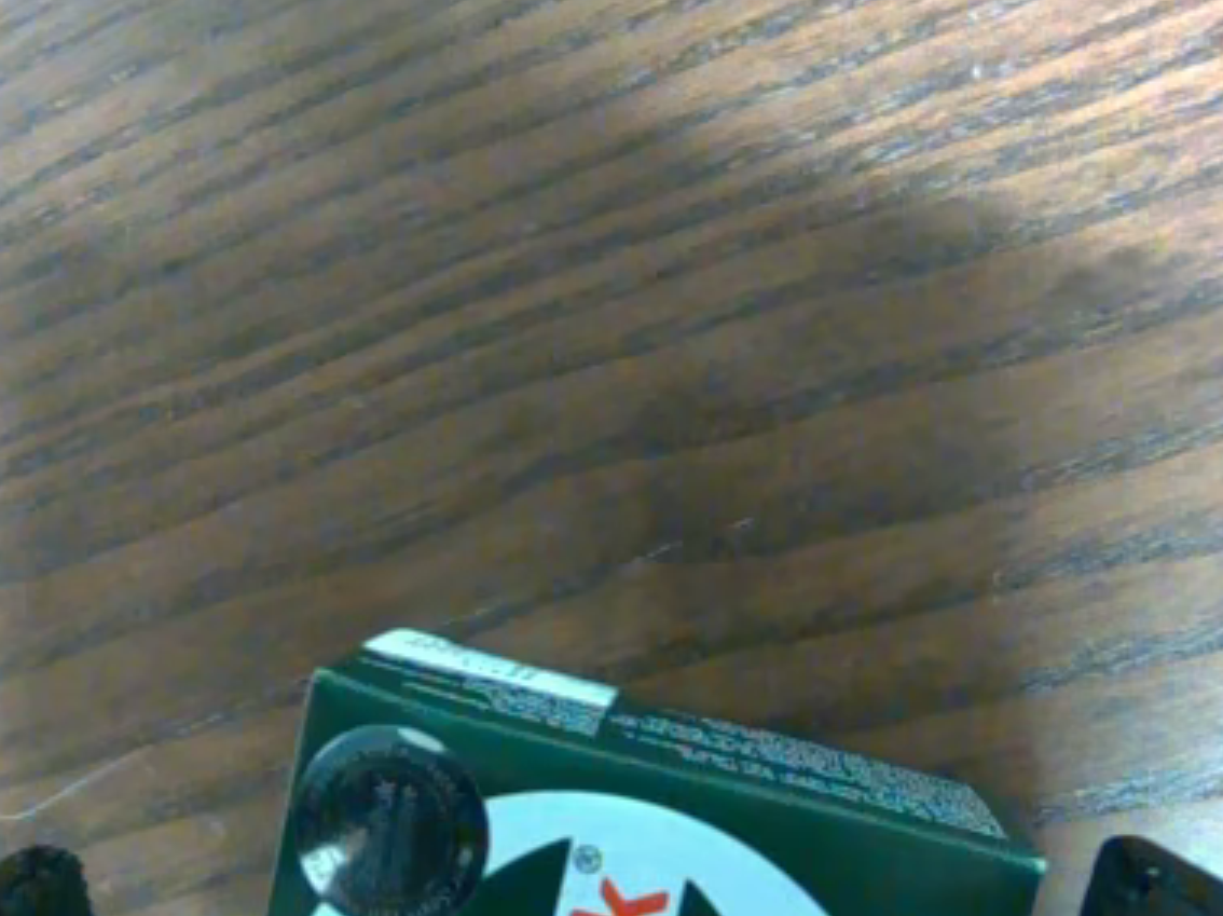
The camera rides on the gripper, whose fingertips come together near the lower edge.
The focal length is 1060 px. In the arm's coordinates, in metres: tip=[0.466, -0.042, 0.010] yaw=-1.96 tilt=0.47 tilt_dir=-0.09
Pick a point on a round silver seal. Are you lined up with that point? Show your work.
Round silver seal: at (393, 823)
Where the gripper would land: (552, 899)
Error right in the image ≈ -0.011 m
Error up in the image ≈ 0.009 m
Image right, in the arm's axes = (cos(yaw), sin(yaw)) = (cos(-1.96), sin(-1.96)) = (-0.379, -0.925)
Image up, in the arm's axes = (-sin(yaw), cos(yaw)) = (0.925, -0.379)
Move = error right * image right + error up * image up = -0.011 * (-0.379, -0.925) + 0.009 * (0.925, -0.379) = (0.012, 0.007) m
Target = tip + move = (0.466, -0.042) + (0.012, 0.007) = (0.478, -0.035) m
Length of the move = sqrt(0.012^2 + 0.007^2) = 0.014 m
Lined up (within 0.02 m)? 0.014 < 0.02, so yes
